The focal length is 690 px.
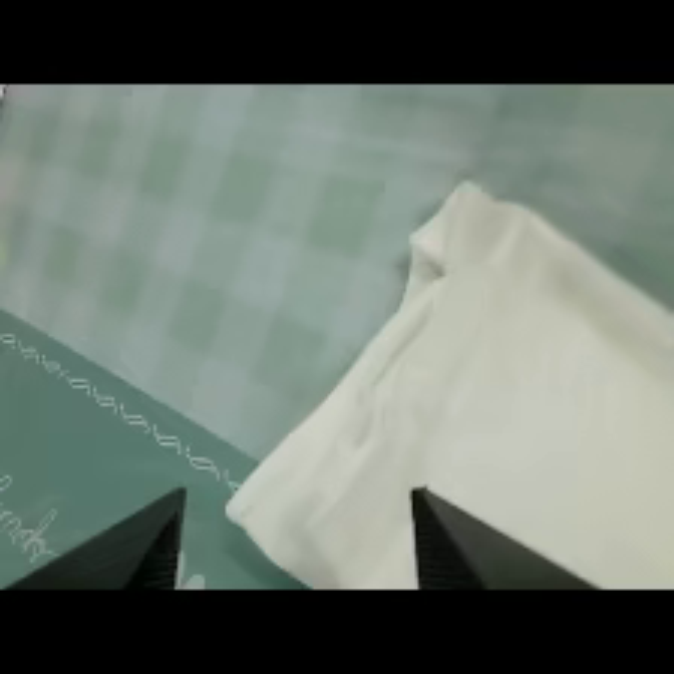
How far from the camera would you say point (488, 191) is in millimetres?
329

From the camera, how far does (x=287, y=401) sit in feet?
1.249

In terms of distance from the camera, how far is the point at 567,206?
0.992 ft

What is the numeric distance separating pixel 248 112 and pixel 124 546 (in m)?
0.348

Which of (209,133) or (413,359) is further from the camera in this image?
(209,133)

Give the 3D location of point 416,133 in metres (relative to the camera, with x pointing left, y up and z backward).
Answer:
(-0.064, 0.124, -0.353)

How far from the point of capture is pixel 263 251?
0.406 meters

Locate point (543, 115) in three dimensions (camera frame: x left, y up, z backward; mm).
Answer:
(-114, 118, -314)

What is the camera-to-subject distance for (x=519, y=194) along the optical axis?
31.9 centimetres

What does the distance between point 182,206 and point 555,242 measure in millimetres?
253

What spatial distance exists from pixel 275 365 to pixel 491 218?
0.140 metres

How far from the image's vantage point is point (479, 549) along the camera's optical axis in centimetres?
15.1

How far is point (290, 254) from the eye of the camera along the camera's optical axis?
15.40 inches

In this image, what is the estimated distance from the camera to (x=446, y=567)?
166 millimetres

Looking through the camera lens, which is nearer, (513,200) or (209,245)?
(513,200)

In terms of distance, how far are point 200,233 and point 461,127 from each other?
18.2 centimetres

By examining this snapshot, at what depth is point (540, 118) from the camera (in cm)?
31.5

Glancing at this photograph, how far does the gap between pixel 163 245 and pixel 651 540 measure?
34.0cm

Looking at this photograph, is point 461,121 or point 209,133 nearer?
point 461,121

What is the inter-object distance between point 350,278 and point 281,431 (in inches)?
3.63

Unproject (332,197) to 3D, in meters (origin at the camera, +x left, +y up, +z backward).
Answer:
(-0.022, 0.098, -0.380)
